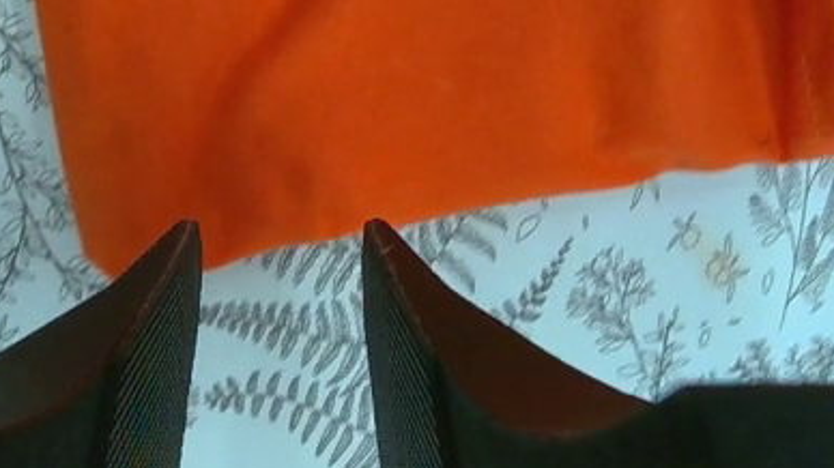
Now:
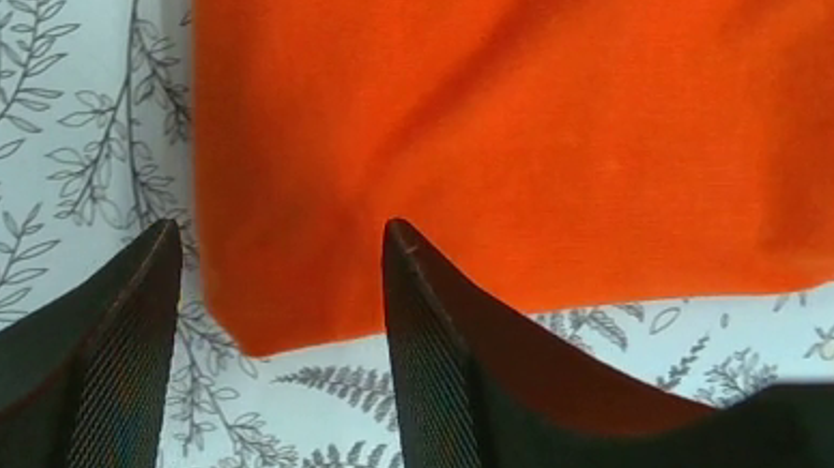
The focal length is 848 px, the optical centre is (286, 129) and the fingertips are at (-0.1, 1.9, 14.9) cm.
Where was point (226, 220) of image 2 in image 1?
[91, 174]
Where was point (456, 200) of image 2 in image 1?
[301, 131]
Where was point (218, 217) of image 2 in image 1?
[83, 173]
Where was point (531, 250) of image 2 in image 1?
[380, 170]
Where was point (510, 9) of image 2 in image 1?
out of view
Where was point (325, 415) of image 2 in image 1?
[218, 348]
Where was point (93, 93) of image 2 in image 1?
out of view
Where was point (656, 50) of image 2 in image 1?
out of view
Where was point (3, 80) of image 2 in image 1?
out of view
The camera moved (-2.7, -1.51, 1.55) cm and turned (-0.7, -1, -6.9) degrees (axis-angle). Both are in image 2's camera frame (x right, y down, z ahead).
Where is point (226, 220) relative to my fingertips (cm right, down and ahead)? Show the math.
Same point in image 1: (91, 174)
Lens distortion: small
With the camera's turn undone = (91, 174) rotated by (0.7, 1, 6.9) degrees = (103, 141)
Disparity in x = 103 - 226 = -123 px
Pixels from centre = 103 - 286 = -183 px
Depth = (focal length * move right - pixels from centre * move ahead) / disparity = (848 * (-2.7) - (-183) * 1.55) / (-123) = (-2289.6 - (-283.65)) / (-123) = -2005.95 / (-123) = 16.3 cm
Right of the camera = (x - centre x) * depth / focal length = (226 - 286) * 16.3 / 848 = -1.2 cm
Down from the camera = (y - centre y) * depth / focal length = (220 - 129) * 16.3 / 848 = 1.7 cm
From the fingertips = (right, down, depth) - fingertips = (-1.2, 1.7, 16.3) - (-0.1, 1.9, 14.9) = (-1.1, -0.2, 1.4) cm
Between the fingers? maybe
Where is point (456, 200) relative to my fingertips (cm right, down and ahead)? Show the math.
Same point in image 1: (301, 131)
Lens distortion: small
With the camera's turn undone = (301, 131) rotated by (0.7, 1, 6.9) degrees = (316, 123)
Disparity in x = 316 - 456 = -140 px
Pixels from centre = 316 - 286 = 30 px
Depth = (focal length * move right - pixels from centre * move ahead) / disparity = (848 * (-2.7) - 30 * 1.55) / (-140) = (-2289.6 - 46.5) / (-140) = -2336.1 / (-140) = 16.7 cm
Right of the camera = (x - centre x) * depth / focal length = (456 - 286) * 16.7 / 848 = 3.3 cm
Down from the camera = (y - centre y) * depth / focal length = (200 - 129) * 16.7 / 848 = 1.4 cm
From the fingertips = (right, down, depth) - fingertips = (3.3, 1.4, 16.7) - (-0.1, 1.9, 14.9) = (3.4, -0.5, 1.8) cm
Between the fingers? no
